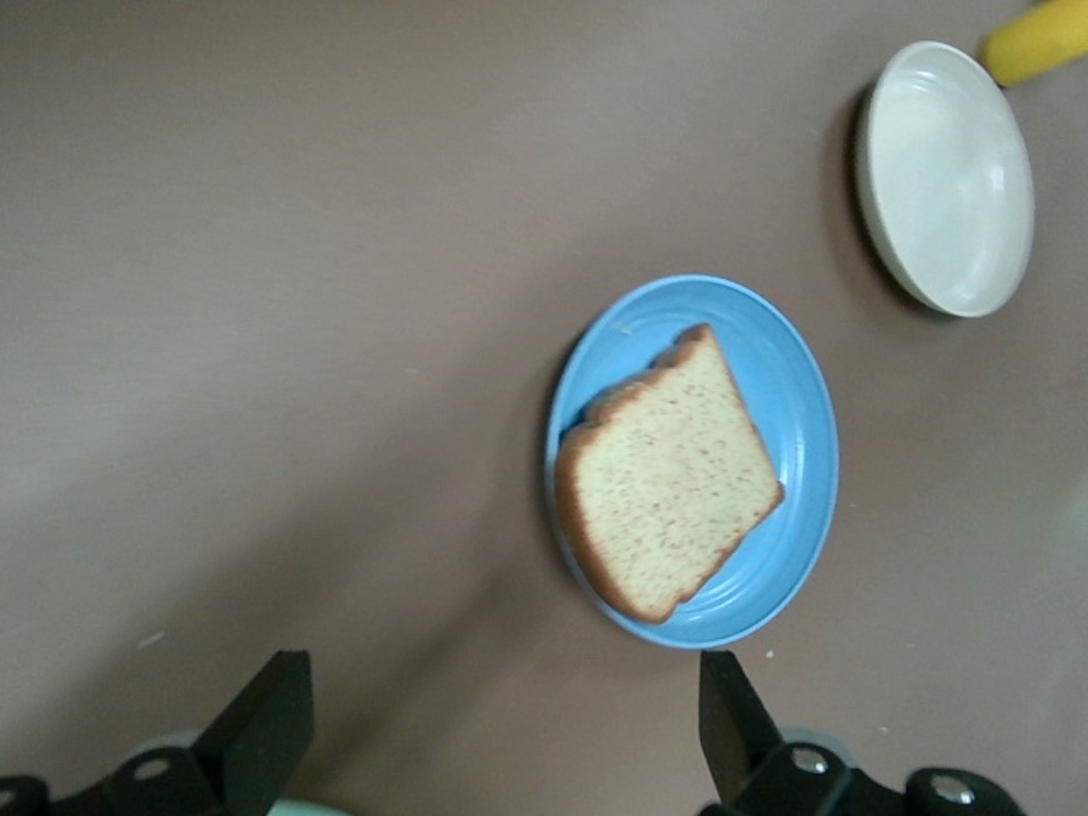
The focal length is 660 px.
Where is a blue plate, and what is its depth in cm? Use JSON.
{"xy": [772, 364], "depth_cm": 39.0}
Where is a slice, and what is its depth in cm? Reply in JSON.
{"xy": [667, 480], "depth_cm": 32.9}
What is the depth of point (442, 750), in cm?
30.2
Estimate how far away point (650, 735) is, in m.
0.357
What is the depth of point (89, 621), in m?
0.242
